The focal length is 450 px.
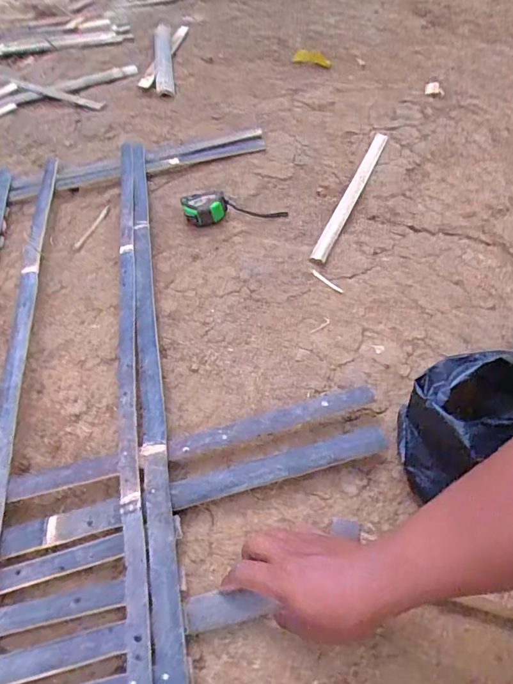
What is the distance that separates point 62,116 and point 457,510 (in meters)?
1.255

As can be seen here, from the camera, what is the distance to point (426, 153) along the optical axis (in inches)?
35.45

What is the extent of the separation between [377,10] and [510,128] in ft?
2.298

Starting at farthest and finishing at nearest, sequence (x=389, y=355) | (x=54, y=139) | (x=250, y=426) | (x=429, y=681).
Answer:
1. (x=54, y=139)
2. (x=389, y=355)
3. (x=250, y=426)
4. (x=429, y=681)

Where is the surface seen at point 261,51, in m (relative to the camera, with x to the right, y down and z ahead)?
(0.014, -0.834, 1.290)

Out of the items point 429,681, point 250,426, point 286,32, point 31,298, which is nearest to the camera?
point 429,681

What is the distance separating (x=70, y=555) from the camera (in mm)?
472

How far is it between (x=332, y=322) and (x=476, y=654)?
1.370ft

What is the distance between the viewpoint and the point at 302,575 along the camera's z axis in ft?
1.273

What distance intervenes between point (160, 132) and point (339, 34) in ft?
2.141

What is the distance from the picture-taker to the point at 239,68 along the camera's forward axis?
1235mm

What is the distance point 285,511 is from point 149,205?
25.74 inches

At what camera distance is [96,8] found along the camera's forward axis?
162.7 centimetres

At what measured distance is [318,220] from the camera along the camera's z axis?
82.8 centimetres

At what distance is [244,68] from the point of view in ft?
4.058

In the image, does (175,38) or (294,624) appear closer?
(294,624)

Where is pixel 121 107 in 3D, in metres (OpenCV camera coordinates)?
(-0.350, -0.611, 1.170)

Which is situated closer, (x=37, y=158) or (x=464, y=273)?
(x=464, y=273)

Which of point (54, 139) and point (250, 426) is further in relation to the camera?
point (54, 139)

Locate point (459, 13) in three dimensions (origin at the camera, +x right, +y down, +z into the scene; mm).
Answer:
(571, -925, 1265)

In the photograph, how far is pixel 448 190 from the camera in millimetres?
838

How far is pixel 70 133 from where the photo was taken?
3.629ft

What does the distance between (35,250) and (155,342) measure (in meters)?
0.303
